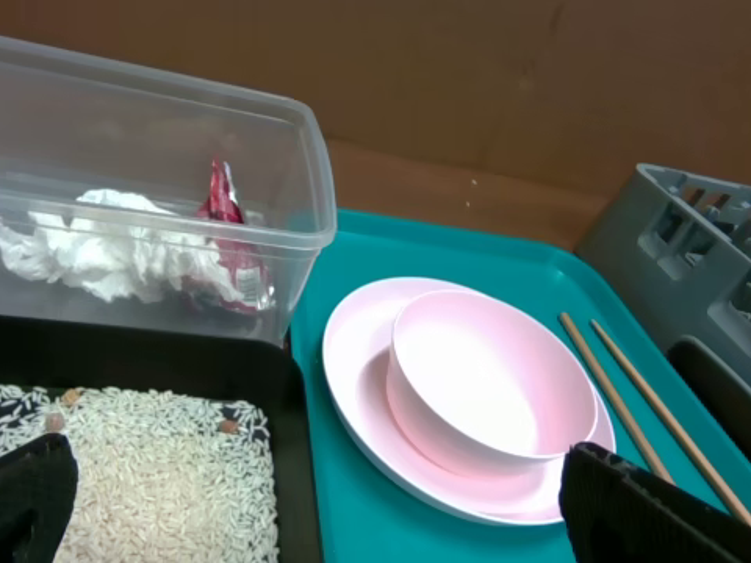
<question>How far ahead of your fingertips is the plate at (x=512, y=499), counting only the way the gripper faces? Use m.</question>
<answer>0.123 metres.</answer>
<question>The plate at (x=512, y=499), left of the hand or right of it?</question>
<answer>Right.</answer>
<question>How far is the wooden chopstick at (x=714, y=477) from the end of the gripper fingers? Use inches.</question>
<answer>13.9 inches.</answer>
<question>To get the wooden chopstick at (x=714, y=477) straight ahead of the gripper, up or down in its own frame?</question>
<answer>Down.</answer>
